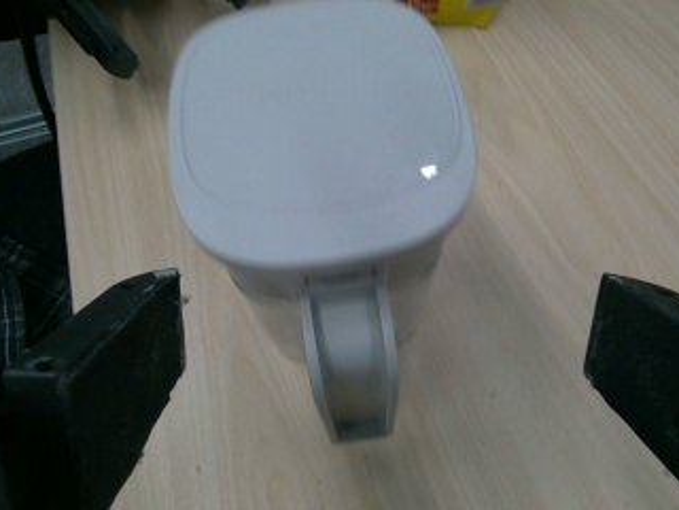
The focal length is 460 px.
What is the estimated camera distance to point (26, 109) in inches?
47.51

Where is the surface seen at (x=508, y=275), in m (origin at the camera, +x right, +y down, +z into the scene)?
(0.079, 0.009, 0.215)

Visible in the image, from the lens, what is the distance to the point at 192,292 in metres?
0.22

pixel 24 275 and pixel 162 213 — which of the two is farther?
pixel 24 275

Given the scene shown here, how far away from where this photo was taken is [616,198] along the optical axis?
0.23 metres

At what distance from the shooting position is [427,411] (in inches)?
7.44

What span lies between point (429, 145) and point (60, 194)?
341mm

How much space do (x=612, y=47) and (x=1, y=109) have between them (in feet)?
4.71

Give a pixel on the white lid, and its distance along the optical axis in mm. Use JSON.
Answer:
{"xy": [319, 128], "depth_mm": 121}

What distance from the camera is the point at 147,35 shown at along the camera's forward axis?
1.014 ft

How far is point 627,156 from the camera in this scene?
0.24 metres

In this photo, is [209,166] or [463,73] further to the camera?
[463,73]

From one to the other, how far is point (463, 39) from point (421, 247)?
23.5 cm

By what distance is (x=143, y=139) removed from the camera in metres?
0.27

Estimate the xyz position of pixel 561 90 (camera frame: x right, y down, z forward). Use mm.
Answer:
(130, -96, 269)

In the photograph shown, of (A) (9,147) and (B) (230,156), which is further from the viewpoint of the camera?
(A) (9,147)

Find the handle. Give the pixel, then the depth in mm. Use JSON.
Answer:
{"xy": [351, 360], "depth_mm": 118}

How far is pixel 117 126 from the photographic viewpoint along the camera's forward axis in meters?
0.27
